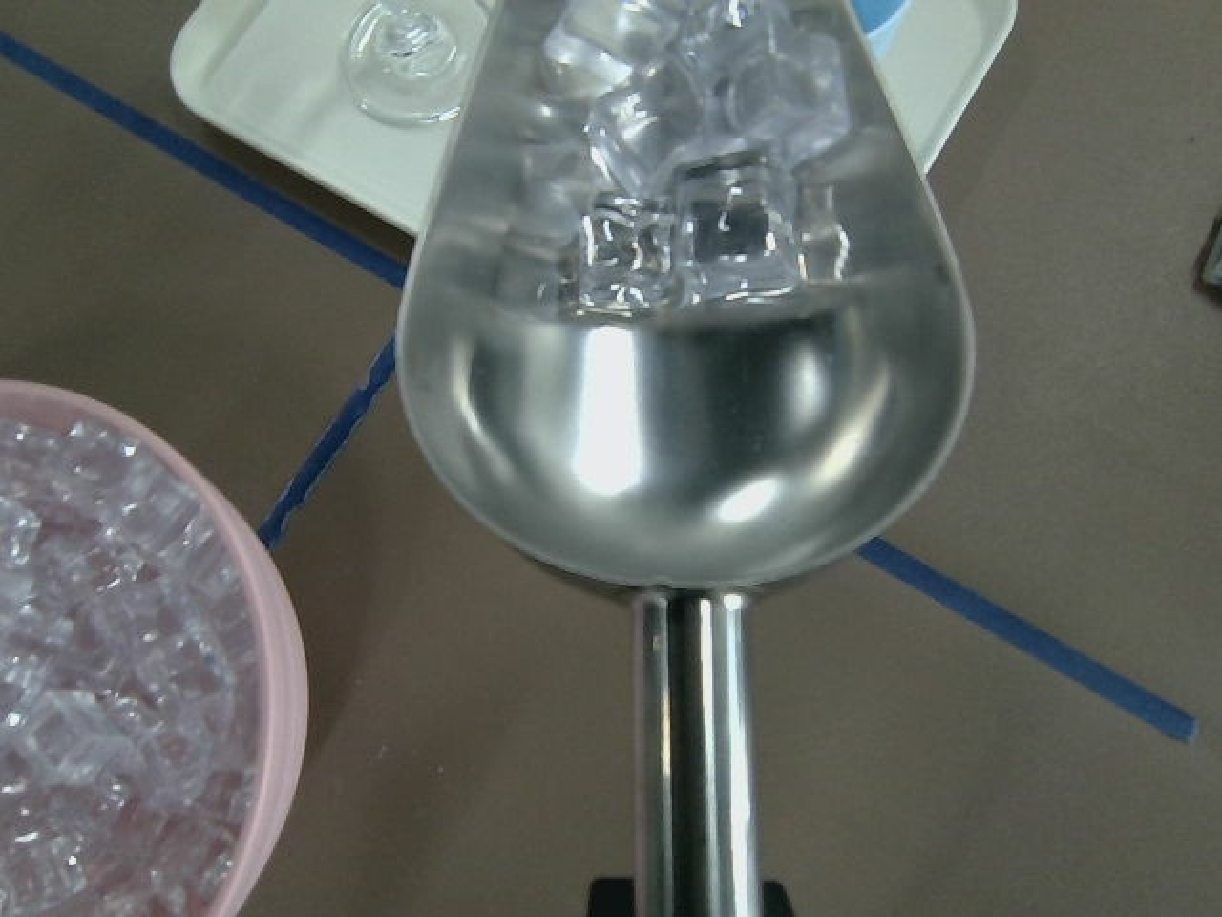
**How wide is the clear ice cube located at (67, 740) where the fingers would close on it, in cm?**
The clear ice cube located at (67, 740) is roughly 3 cm across.

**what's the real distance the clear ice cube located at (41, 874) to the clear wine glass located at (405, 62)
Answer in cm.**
Taking depth into account, the clear ice cube located at (41, 874) and the clear wine glass located at (405, 62) are 33 cm apart.

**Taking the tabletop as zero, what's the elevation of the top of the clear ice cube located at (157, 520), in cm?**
Measured up from the tabletop, the highest point of the clear ice cube located at (157, 520) is at 9 cm.

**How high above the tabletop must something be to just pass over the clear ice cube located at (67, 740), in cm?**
Measured up from the tabletop, the highest point of the clear ice cube located at (67, 740) is at 6 cm.

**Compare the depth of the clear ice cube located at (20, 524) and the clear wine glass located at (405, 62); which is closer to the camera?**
When the clear ice cube located at (20, 524) and the clear wine glass located at (405, 62) are compared by distance to the camera, the closer is the clear ice cube.

